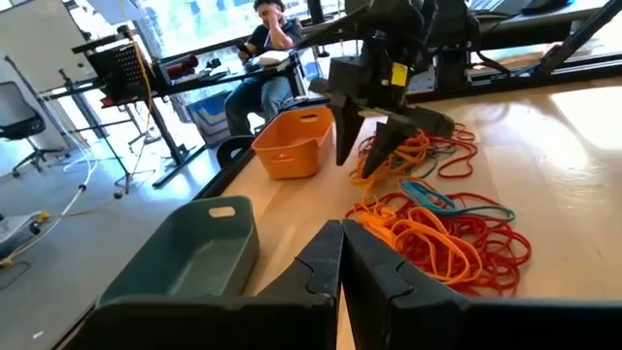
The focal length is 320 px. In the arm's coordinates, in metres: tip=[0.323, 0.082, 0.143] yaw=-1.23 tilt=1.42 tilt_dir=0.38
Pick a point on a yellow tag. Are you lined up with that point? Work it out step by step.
Yellow tag: at (400, 69)
Where the gripper would land if lowered straight down: below the picture
Gap right in the picture ≈ 0.081 m
Gap up in the picture ≈ 0.252 m
Picture right, in the arm's axes = (cos(yaw), sin(yaw)) = (cos(-1.23), sin(-1.23)) = (0.334, -0.942)
Picture up, in the arm's axes = (-sin(yaw), cos(yaw)) = (0.942, 0.334)
Move = gap right × picture right + gap up × picture up = 0.081 × (0.334, -0.942) + 0.252 × (0.942, 0.334) = (0.264, 0.008) m
New position = tip + move = (0.323, 0.082) + (0.264, 0.008) = (0.587, 0.090) m
Distance to move = √(0.264² + 0.008²) = 0.264 m
Lined up (within 0.02 m)? 0.264 ≥ 0.02, so no
